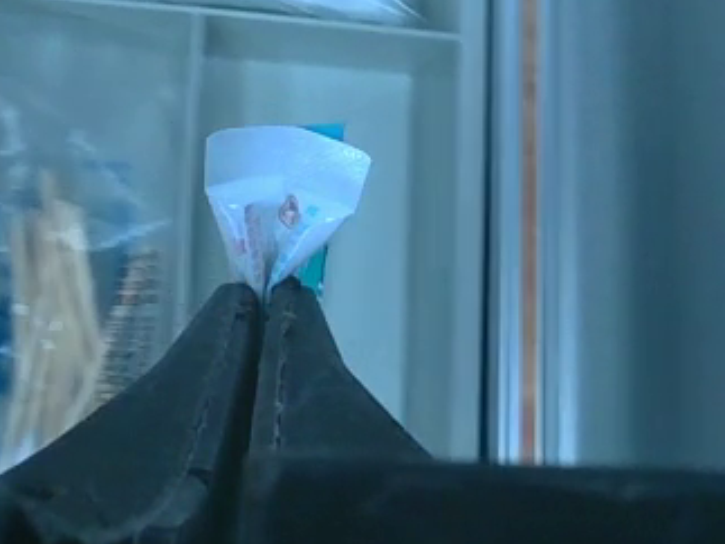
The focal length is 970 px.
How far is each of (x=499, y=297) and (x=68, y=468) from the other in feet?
0.535

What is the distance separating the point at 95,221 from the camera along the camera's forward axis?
0.234 meters

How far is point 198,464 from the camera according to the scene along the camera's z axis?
8.1 cm

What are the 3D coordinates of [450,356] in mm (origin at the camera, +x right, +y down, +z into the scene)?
(21, 20, 239)

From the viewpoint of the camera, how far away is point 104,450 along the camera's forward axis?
8.3 centimetres

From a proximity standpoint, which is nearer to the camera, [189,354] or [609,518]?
[609,518]

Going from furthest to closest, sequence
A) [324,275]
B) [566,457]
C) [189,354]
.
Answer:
1. [324,275]
2. [566,457]
3. [189,354]

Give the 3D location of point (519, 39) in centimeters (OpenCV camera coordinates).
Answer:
(3.8, -5.7, 23.6)

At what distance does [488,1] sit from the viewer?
24.1cm

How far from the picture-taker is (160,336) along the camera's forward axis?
9.31 inches

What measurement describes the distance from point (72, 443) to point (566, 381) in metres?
0.162

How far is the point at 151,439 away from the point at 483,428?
15.6 cm

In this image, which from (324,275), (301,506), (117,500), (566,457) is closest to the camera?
(301,506)

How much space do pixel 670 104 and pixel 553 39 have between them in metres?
0.033

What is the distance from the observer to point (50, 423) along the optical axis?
0.222m

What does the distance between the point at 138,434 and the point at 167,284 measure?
157 mm

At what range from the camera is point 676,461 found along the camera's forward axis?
238 millimetres

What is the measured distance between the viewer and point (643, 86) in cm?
24.1

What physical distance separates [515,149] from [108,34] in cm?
10.5

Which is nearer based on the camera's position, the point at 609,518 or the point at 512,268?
the point at 609,518

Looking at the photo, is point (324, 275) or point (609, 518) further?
point (324, 275)

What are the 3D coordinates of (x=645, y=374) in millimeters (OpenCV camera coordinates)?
(66, 24, 237)

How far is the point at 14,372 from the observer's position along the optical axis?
0.224m
